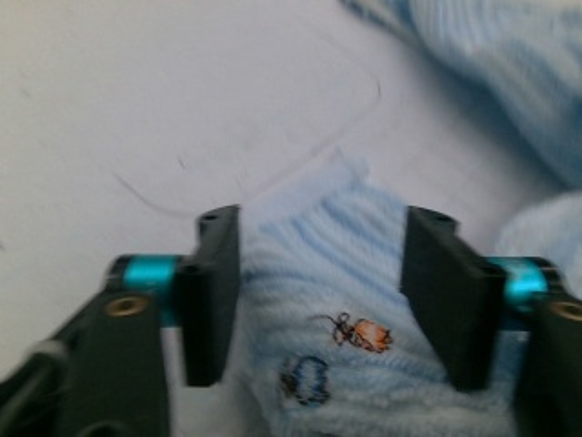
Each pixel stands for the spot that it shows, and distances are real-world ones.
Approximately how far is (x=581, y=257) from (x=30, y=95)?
0.748ft

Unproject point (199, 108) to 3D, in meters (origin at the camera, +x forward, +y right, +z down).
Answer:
(0.174, -0.041, -0.049)

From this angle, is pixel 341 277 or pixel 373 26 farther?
pixel 373 26

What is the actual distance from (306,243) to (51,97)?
0.12 m

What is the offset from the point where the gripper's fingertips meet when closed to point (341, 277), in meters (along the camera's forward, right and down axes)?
(0.008, 0.008, 0.011)

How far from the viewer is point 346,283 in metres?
0.12

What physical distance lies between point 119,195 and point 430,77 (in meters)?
0.18

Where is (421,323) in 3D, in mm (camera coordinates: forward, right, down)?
(90, 29, 24)

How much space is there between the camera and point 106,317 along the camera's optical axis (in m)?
0.06

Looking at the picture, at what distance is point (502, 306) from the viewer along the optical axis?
0.07 meters

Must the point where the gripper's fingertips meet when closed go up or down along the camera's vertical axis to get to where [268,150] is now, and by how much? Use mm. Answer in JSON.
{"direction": "up", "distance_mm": 37}

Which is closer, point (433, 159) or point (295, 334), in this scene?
point (295, 334)

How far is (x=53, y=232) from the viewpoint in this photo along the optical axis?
0.13 metres

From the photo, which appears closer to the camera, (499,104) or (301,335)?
(301,335)

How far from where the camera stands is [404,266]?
0.328ft

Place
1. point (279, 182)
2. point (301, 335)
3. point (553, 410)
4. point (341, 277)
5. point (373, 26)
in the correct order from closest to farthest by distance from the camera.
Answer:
point (553, 410)
point (301, 335)
point (341, 277)
point (279, 182)
point (373, 26)

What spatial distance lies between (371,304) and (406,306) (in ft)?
0.04

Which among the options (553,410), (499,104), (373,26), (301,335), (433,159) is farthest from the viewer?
(373,26)

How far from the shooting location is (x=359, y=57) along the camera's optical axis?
0.22 m

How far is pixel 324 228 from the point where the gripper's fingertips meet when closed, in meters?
0.03

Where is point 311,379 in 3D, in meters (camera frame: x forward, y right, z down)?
(0.093, 0.005, 0.038)

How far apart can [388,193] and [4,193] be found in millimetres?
142

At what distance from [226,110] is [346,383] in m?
0.13

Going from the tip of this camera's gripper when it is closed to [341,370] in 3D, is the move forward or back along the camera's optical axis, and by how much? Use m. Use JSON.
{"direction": "back", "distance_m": 0.019}

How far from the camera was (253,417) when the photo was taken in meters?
0.10

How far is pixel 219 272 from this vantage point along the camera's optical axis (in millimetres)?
77

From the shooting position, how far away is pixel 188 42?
199 mm
